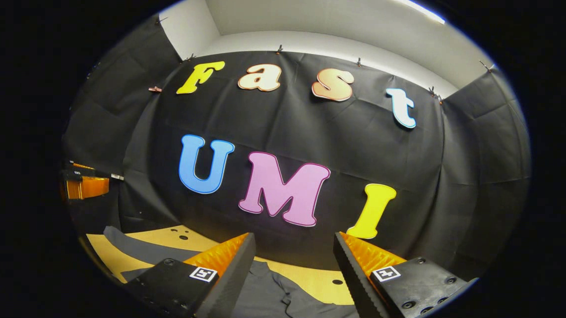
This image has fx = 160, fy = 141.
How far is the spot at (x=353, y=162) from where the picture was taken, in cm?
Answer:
approximately 61.8 centimetres
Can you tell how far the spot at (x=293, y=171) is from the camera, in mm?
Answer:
approximately 650 millimetres
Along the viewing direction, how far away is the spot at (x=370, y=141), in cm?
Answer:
approximately 62.5 centimetres
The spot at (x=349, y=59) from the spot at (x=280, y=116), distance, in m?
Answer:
approximately 0.818 metres
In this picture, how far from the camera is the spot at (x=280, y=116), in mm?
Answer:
approximately 707 millimetres
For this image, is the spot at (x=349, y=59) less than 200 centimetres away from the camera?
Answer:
yes
